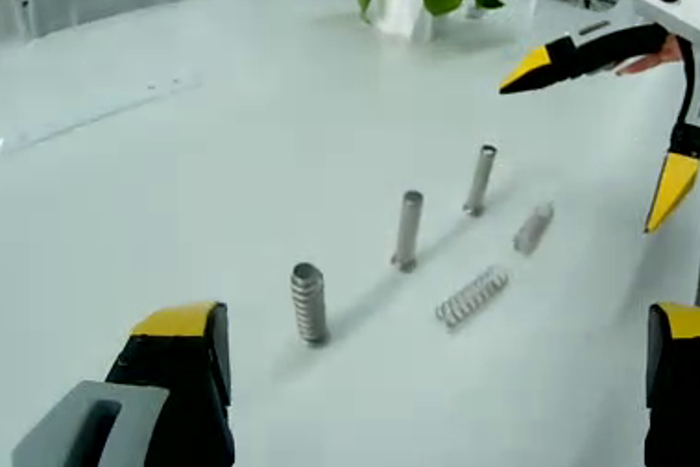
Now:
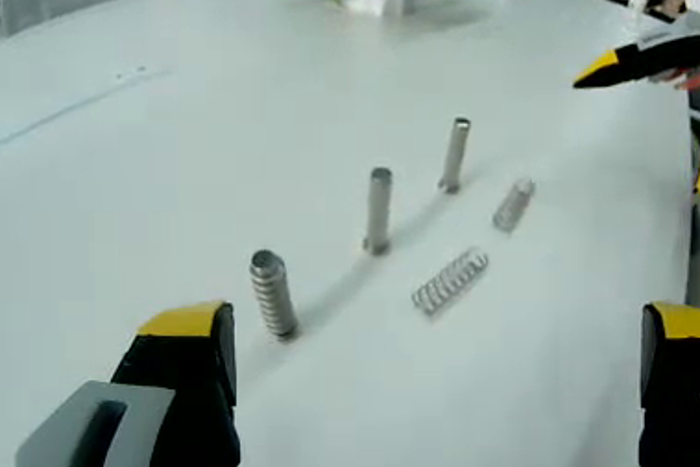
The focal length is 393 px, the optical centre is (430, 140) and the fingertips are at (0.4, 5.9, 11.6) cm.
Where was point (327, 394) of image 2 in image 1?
[351, 398]
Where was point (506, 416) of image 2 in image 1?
[517, 423]
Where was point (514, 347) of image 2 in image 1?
[528, 360]
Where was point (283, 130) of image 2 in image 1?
[315, 148]
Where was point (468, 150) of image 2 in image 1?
[492, 175]
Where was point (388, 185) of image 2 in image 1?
[419, 207]
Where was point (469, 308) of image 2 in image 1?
[488, 324]
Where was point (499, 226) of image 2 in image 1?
[519, 247]
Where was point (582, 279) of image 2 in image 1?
[595, 299]
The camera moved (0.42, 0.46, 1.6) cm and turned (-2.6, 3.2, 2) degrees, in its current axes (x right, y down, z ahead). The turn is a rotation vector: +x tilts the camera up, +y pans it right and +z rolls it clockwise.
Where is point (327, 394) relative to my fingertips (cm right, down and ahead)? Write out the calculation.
Match in image 1: (351, 398)
Lens distortion: too large to triangulate
Estimated depth ≈ 14.9 cm
Right of the camera ≈ -4.8 cm
Down from the camera ≈ 11.7 cm
From the fingertips = (right, down, depth) - fingertips = (-4.8, 11.7, 14.9) - (0.4, 5.9, 11.6) = (-5.2, 5.8, 3.3) cm
Would the fingertips close on that exact spot? no
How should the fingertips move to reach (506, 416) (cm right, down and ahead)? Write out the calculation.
Match in image 1: (517, 423)
Lens distortion: too large to triangulate
Estimated depth ≈ 14.9 cm
Right of the camera ≈ 3.6 cm
Down from the camera ≈ 13.0 cm
From the fingertips = (right, down, depth) - fingertips = (3.6, 13.0, 14.9) - (0.4, 5.9, 11.6) = (3.2, 7.1, 3.3) cm
Would the fingertips close on that exact spot? no
